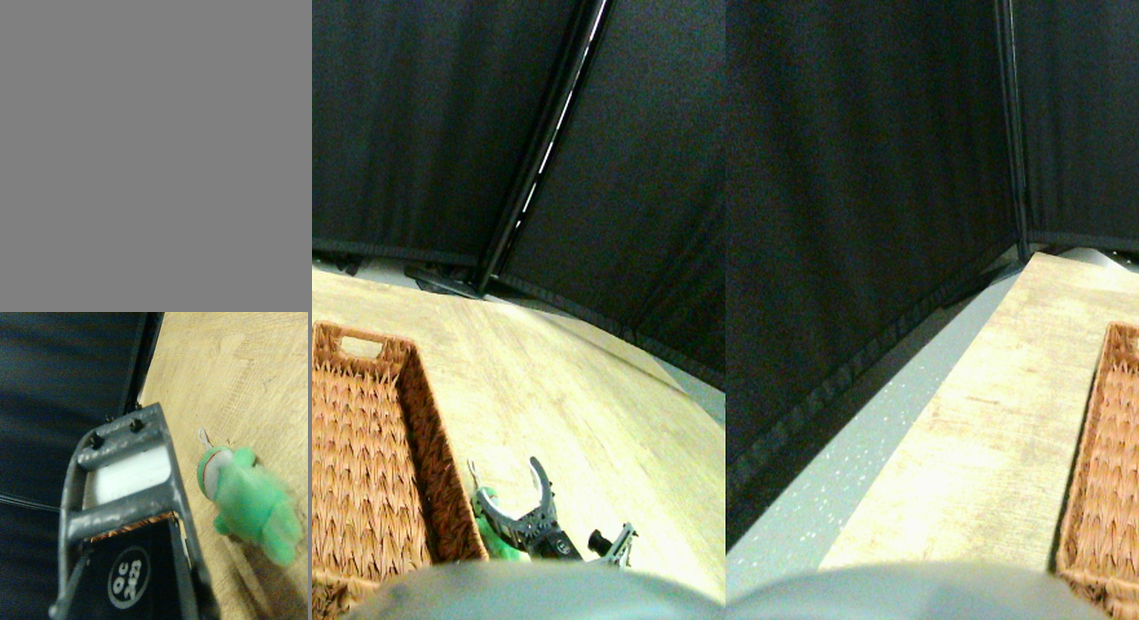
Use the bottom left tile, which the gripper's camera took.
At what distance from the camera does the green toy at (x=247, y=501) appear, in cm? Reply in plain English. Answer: The depth of the green toy at (x=247, y=501) is 9.6 cm.
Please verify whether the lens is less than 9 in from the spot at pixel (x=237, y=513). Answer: Yep
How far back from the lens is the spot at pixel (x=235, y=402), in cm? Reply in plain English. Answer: The spot at pixel (x=235, y=402) sits 15.9 cm from the camera.
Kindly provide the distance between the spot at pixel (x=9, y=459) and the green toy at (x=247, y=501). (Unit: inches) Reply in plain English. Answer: From the spot at pixel (x=9, y=459) to the green toy at (x=247, y=501) it is 30.0 in.
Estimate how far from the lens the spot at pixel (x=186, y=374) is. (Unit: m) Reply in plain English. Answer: The camera sees the spot at pixel (x=186, y=374) at a depth of 0.283 m.
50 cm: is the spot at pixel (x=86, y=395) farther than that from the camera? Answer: Yep
